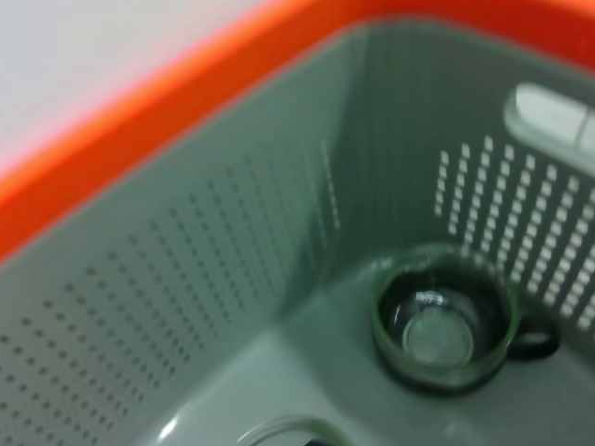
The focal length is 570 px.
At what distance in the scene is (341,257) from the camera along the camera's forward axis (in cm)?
34.8

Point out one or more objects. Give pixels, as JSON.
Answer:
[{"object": "glass teacup", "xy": [445, 318]}]

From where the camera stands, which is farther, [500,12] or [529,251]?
[529,251]

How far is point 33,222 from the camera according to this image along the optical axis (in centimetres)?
19.7

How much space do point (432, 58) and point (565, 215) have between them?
91 millimetres

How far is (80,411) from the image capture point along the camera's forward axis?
274mm

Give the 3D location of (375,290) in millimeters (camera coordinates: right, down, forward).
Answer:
(44, 38, 319)

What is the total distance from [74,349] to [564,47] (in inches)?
8.96

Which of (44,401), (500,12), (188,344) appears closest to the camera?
(500,12)

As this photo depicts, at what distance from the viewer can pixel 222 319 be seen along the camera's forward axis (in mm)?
309

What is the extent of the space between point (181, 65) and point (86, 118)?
3.8cm

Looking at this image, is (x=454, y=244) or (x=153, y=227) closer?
(x=153, y=227)

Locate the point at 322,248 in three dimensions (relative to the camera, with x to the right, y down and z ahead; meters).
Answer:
(0.014, 0.015, 0.331)

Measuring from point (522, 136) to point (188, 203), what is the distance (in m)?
0.145

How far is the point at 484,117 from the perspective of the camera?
252 mm

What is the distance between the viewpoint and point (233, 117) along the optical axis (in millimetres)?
229

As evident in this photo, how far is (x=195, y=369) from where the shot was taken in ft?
1.055

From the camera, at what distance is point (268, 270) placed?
0.312 metres
